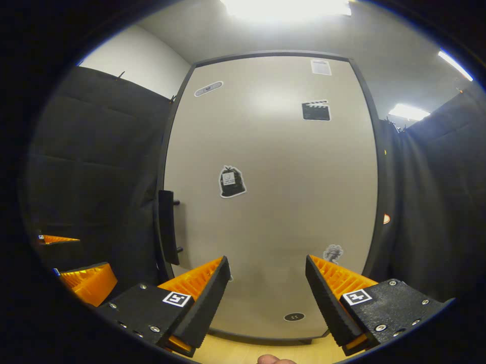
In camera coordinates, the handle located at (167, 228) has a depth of 10.1 in.
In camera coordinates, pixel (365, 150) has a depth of 7.8 in.
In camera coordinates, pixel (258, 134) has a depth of 10.0 in.
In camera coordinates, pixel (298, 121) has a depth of 9.3 in.
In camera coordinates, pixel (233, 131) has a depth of 10.5 in.
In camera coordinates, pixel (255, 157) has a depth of 9.9 in.
